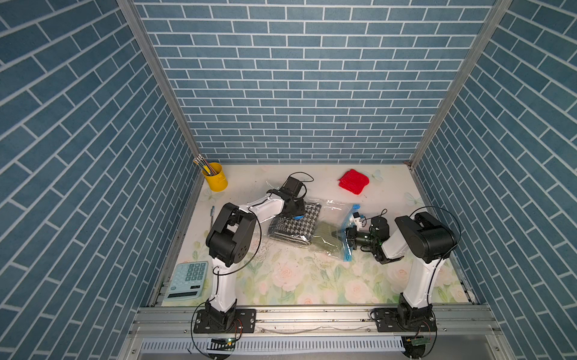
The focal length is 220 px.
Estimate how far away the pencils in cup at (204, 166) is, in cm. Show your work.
True span ≈ 10.9 cm
Edges: (196, 157), (213, 175)
Apparent span = √((213 − 196)² + (175 − 157)²) = 25 px
Depth = focal length × true span / apparent span = 220 × 10.9 / 25 = 95.9 cm
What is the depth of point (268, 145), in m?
1.171
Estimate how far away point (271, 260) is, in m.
0.887
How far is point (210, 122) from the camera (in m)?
1.065
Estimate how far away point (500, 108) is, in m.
0.727
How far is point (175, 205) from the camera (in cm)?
100.0
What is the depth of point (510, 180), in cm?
69.4
